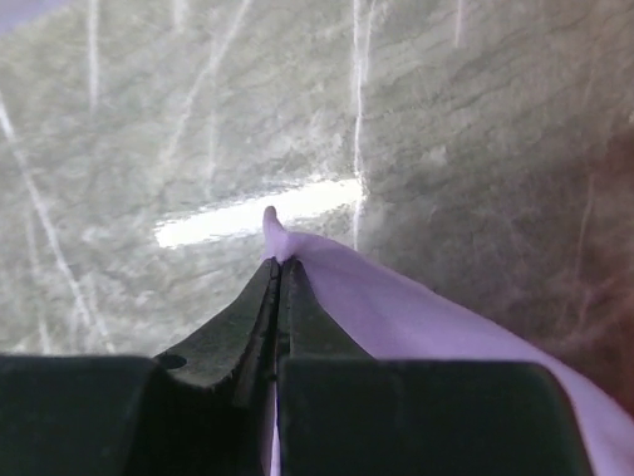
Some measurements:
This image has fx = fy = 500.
If I'm looking through this camera, how far away is point (613, 417)?
Answer: It's 8.0 inches away.
What depth would a depth sensor at the camera report for point (609, 221)?
Answer: The depth is 7.9 inches.
Tell me how far into the scene point (201, 49) sits, measured from the camera.
Answer: It's about 9.4 inches away.
What's the z-distance of point (612, 340) from the camera?
Answer: Somewhere near 8.2 inches.
What's the straight distance from point (201, 49) over to point (609, 221)?
Answer: 7.8 inches or so.
Is point (129, 303) in excess of 20 inches from the lens?
Answer: nope
Less than 20 inches from the camera: is that where point (85, 118) is?
Answer: yep
